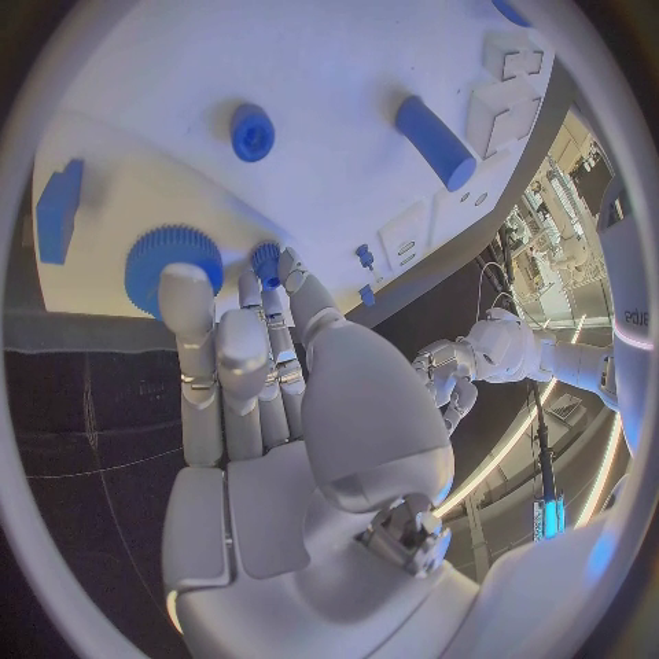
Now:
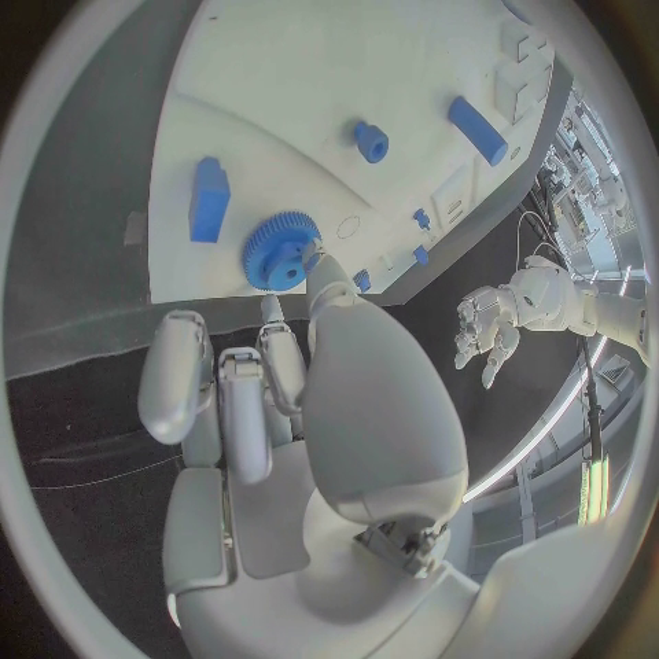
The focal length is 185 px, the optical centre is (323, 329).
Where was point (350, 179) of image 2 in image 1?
[243, 189]
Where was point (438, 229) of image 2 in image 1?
[387, 271]
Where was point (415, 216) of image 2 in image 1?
[357, 252]
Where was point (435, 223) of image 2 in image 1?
[383, 263]
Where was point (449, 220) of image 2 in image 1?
[400, 262]
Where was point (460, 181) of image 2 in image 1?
[414, 220]
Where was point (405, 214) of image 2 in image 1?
[343, 249]
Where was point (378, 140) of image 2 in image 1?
[251, 124]
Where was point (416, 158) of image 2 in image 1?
[351, 175]
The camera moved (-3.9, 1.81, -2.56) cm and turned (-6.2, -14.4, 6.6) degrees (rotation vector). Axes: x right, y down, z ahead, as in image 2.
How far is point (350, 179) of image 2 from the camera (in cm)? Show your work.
In image 1: (243, 189)
Lens distortion: too large to triangulate
Estimated depth ≈ 9.4 cm
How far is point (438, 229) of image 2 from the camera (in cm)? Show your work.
In image 1: (387, 271)
Lens distortion: too large to triangulate
Estimated depth ≈ 25.1 cm
